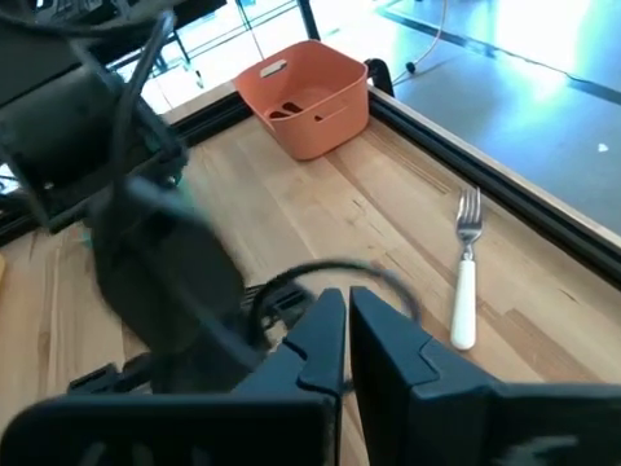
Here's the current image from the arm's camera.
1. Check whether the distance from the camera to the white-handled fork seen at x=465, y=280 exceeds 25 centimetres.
Yes
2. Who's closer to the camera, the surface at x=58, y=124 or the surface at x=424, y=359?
The surface at x=424, y=359
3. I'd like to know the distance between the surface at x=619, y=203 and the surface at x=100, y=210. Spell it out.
One hundred sixty-five centimetres
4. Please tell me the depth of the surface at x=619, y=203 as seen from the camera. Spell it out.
One hundred thirty-nine centimetres
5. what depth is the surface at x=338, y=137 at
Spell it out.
Fifty-six centimetres
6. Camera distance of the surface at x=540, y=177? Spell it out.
One hundred fifty-six centimetres
